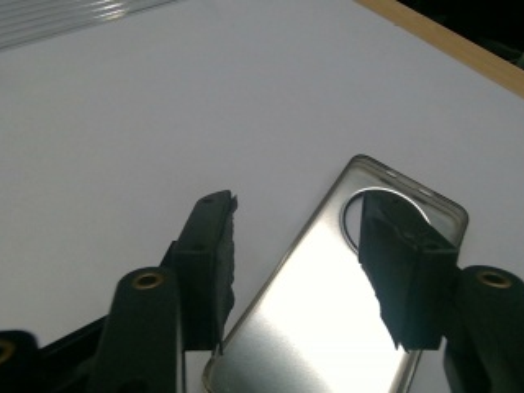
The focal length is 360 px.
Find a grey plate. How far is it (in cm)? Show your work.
Pixel: (308, 343)
Opposite edges: (282, 262), (419, 357)
Size in pixels = √((419 − 282)² + (357 − 262)²) = 167 px
Physical size ≈ 8.1 cm
Depth = focal length × physical size / size in pixels = 360 × 8.1 / 167 = 17.5 cm
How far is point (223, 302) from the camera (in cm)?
8.3
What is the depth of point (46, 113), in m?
0.233
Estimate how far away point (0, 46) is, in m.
0.264
